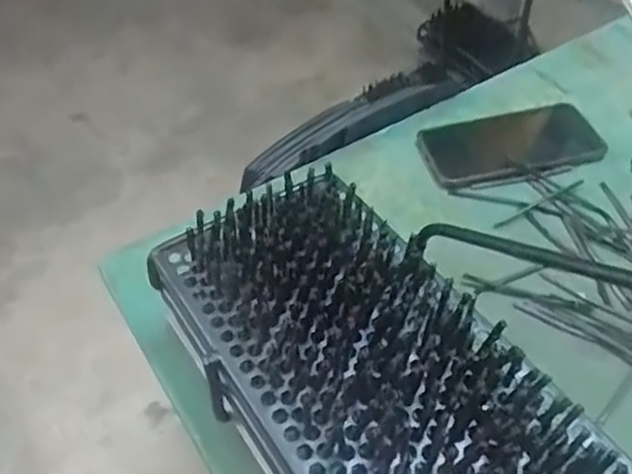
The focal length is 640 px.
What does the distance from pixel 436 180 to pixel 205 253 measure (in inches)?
10.11

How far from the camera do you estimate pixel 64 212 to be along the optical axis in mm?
1417

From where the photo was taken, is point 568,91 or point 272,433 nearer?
point 272,433

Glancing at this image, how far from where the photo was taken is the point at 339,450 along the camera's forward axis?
12.65 inches

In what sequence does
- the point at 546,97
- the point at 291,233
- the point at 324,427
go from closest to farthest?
1. the point at 324,427
2. the point at 291,233
3. the point at 546,97

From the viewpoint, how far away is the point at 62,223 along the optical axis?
140.6 centimetres

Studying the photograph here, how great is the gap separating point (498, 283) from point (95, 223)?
1.130 metres

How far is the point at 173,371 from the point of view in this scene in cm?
44.0

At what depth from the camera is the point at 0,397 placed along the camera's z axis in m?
1.107

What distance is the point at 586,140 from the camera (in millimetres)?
601

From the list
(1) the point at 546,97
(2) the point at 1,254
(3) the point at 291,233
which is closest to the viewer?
(3) the point at 291,233

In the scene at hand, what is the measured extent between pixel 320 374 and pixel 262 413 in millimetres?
37

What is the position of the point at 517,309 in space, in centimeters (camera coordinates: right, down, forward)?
(15.1, 5.4, 47.6)

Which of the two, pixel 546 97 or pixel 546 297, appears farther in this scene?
pixel 546 97

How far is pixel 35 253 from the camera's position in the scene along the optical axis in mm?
1362

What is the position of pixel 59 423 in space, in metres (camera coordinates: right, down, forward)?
(-0.433, 0.314, 1.075)

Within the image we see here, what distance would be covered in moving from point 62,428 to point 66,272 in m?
0.360

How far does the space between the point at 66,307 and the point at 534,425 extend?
1.107 m

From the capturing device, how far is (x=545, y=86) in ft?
2.143

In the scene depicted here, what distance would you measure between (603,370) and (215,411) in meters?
0.270

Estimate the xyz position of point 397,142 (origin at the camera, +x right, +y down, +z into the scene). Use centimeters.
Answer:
(7.7, -8.9, 60.1)

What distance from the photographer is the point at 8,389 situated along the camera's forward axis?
1.120 meters
